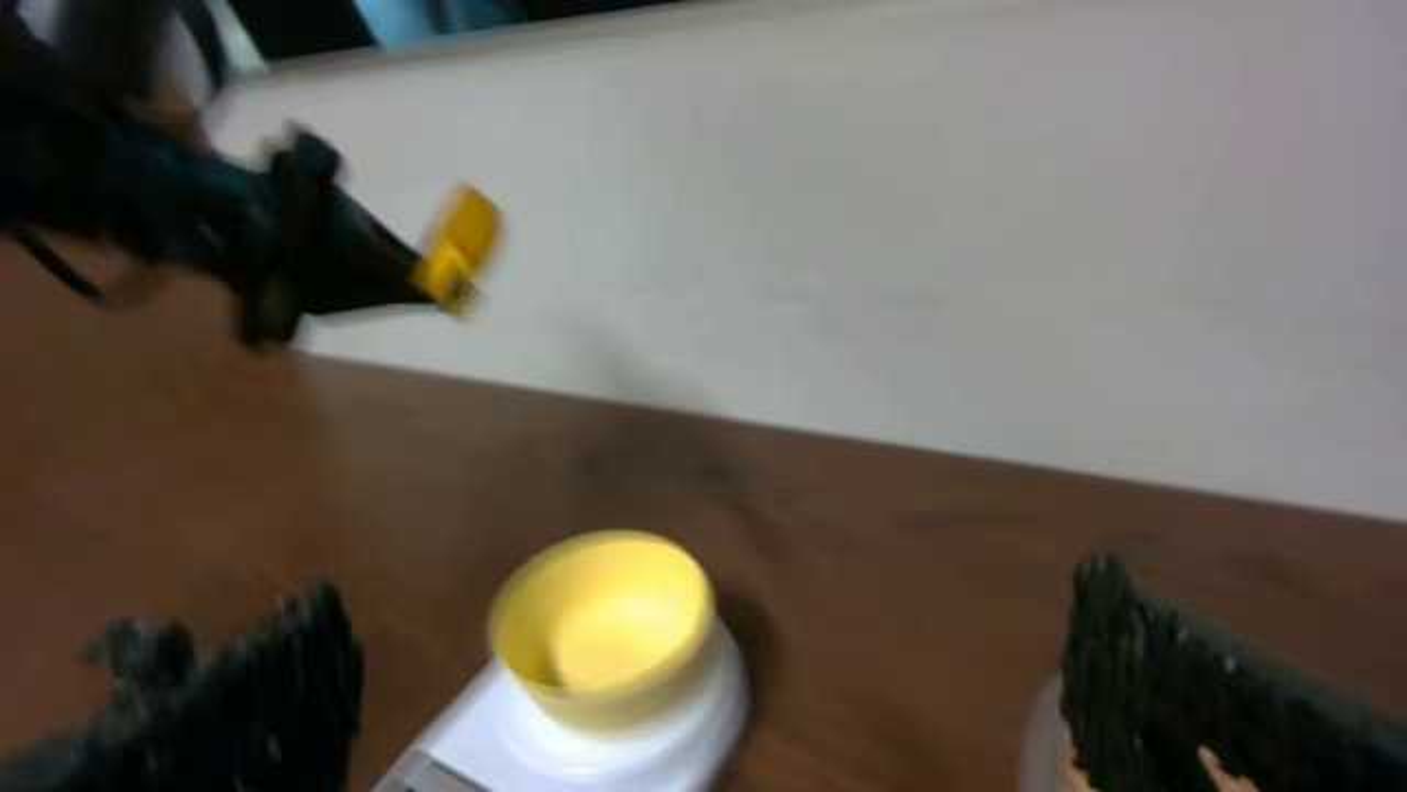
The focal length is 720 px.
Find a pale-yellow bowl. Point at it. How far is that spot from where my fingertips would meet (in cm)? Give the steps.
Where the fingertips would meet: at (695, 653), depth ≈ 9.5 cm
Pale-yellow bowl: at (603, 608), depth ≈ 44.5 cm
Forward = object depth - fingertip depth = 44.5 - 9.5 = 35.0 cm
Right of the fingertips ≈ -5.8 cm
Down from the fingertips ≈ 10.0 cm
Distance = √(forward² + right² + down²) = √(35.0² + (-5.8)² + 10.0²) = 36.9 cm
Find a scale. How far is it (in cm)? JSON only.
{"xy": [491, 749], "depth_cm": 39.9}
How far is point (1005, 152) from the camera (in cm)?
51.1
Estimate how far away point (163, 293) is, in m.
1.01
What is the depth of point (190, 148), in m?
0.32
